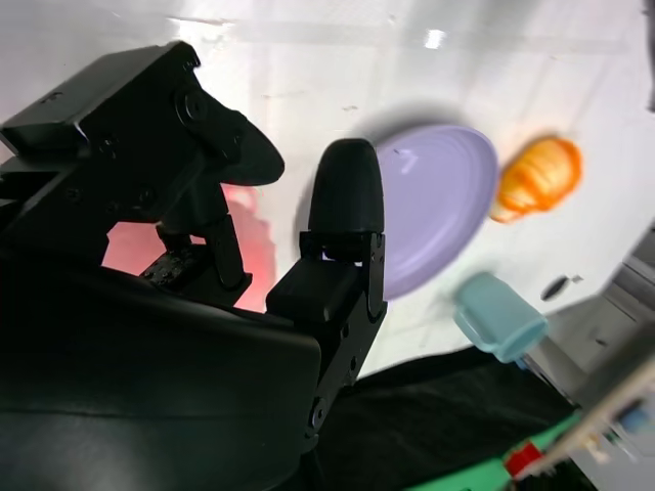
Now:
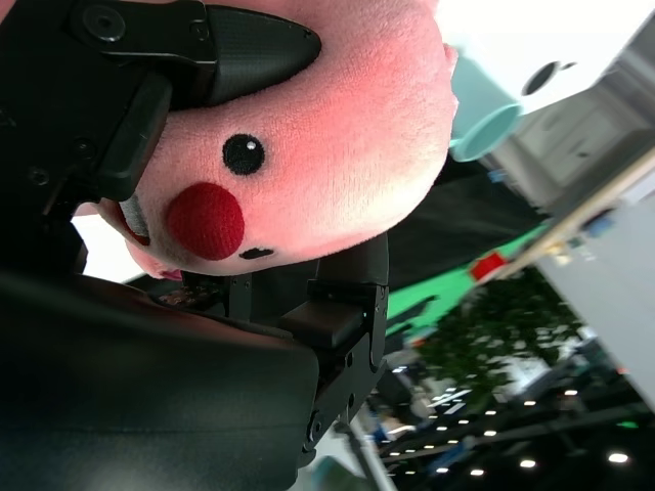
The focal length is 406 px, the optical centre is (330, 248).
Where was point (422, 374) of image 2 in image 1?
out of view
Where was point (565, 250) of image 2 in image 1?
[601, 445]
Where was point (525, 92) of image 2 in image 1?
[544, 296]
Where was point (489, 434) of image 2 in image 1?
out of view
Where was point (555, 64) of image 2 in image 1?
[566, 279]
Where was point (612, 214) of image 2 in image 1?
[645, 406]
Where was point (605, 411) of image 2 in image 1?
out of view
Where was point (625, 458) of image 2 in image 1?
out of view
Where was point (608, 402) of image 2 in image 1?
out of view
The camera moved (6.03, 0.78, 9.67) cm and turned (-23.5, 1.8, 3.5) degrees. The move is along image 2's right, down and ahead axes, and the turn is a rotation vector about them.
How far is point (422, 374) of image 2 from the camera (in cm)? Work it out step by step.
Same point in image 1: out of view, so can't triangulate
Depth ≈ 434.3 cm
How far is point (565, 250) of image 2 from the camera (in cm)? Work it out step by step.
Same point in image 1: (601, 445)
Lens distortion: small
With the camera's turn undone = (601, 445) rotated by (23.5, -1.8, -3.5) degrees = (565, 249)
Disparity in y = 249 - 250 = -1 px, too small to triangulate
Depth ≈ 237.1 cm
